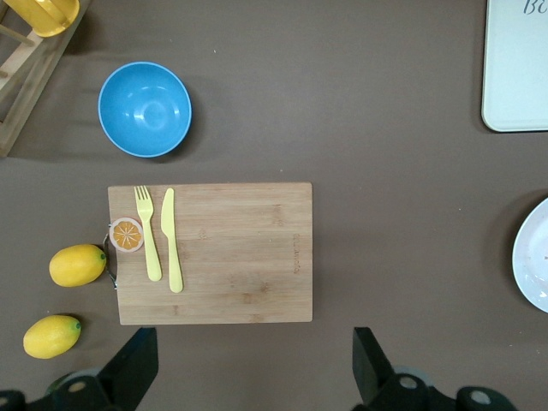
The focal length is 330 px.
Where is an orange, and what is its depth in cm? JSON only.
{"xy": [126, 231], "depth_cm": 54.0}
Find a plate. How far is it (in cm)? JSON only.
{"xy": [529, 256], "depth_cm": 56.4}
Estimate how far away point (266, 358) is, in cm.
58.9
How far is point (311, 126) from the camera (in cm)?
53.7
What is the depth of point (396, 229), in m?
0.561
